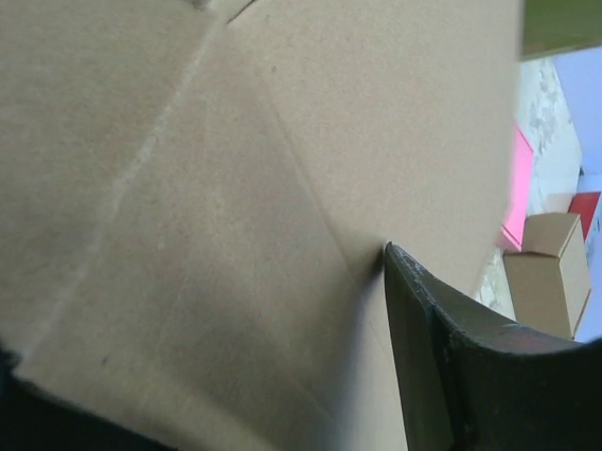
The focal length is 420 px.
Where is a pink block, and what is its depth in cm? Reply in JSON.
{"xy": [524, 154], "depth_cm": 47.1}
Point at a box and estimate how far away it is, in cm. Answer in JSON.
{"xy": [549, 281], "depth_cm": 45.9}
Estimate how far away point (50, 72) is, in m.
0.066
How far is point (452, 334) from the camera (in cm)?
7.1
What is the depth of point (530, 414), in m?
0.049
